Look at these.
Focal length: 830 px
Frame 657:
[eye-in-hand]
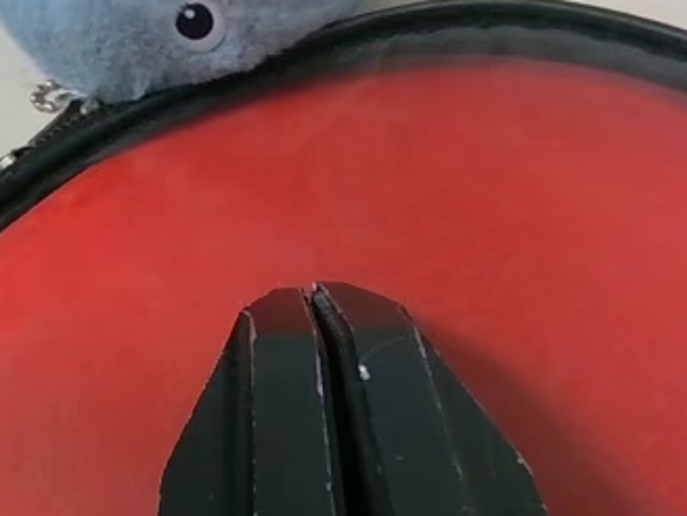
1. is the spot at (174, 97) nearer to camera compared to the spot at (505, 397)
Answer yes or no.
No
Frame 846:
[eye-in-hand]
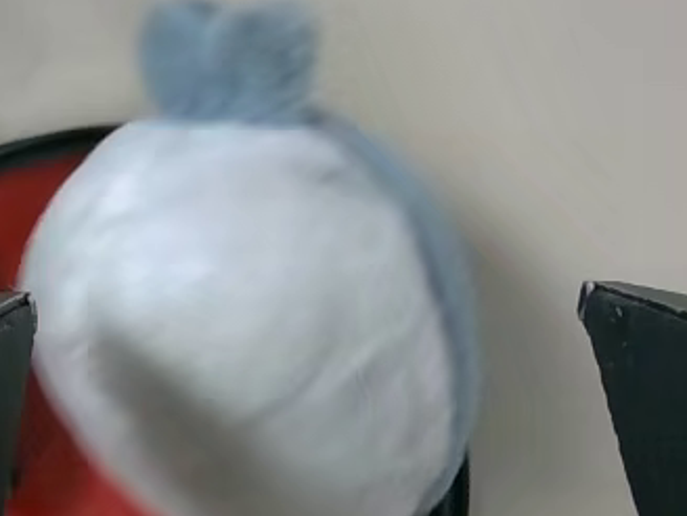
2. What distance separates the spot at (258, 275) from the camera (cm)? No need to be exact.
11
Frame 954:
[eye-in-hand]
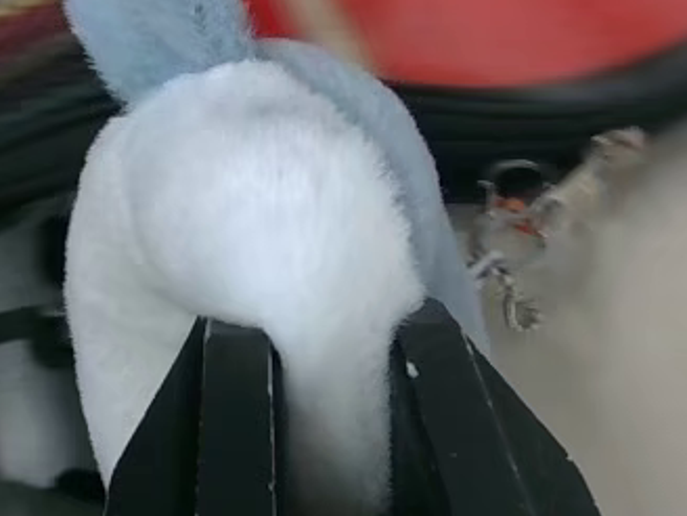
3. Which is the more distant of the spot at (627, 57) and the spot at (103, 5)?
spot at (627, 57)
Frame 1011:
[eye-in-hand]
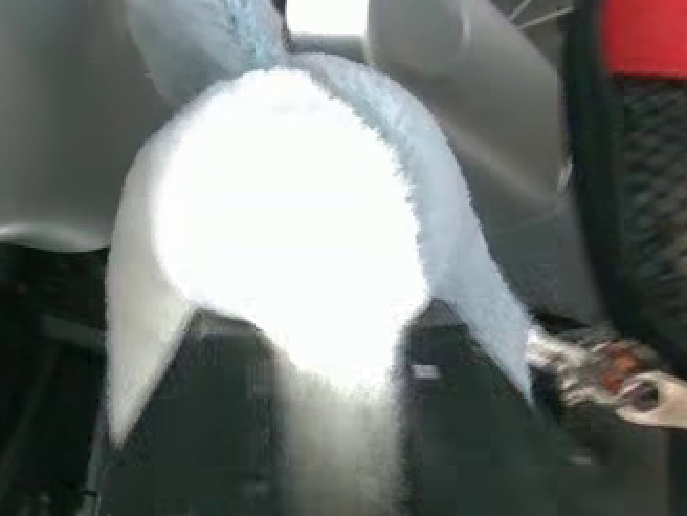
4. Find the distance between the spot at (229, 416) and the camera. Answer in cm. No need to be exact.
7
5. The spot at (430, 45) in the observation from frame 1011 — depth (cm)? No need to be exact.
35
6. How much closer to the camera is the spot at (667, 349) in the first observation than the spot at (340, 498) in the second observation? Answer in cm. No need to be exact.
2
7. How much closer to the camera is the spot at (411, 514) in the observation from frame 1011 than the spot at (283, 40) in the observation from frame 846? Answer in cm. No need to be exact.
5
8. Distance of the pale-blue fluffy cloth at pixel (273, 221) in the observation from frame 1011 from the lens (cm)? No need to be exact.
9
